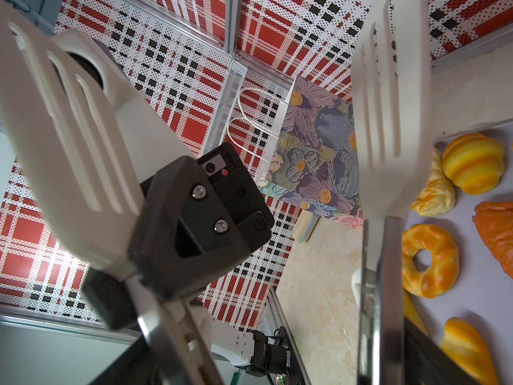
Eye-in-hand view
(1) Q: lateral offset of the tray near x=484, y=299 from the end effector's fingertips. (Unit: centimeters) Leave out the unit. Count right as positive.
Solution: 25.4
(2) How deep is the tray relative to the fingertips, in the gripper's pointing direction (centimeters)? Leave out the unit.
Solution: 12.4
